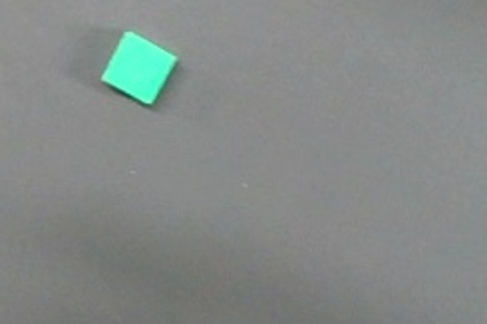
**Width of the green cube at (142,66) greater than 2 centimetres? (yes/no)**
yes

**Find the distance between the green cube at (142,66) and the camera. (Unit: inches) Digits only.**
20.2

